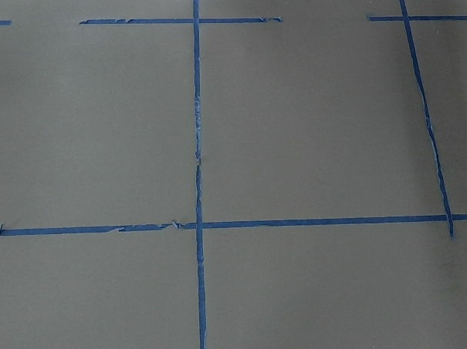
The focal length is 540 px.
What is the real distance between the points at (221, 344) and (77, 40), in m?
0.58
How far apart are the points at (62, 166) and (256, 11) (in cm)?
45.6
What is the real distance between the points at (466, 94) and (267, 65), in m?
0.36
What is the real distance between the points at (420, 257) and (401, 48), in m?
0.40
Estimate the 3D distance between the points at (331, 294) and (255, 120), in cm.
31.2
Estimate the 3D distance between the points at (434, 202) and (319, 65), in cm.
31.0
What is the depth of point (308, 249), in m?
0.82
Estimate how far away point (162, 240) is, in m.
0.82
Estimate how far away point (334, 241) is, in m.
0.83
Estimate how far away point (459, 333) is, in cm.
78.3
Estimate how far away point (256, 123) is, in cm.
91.1
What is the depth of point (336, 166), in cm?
88.5
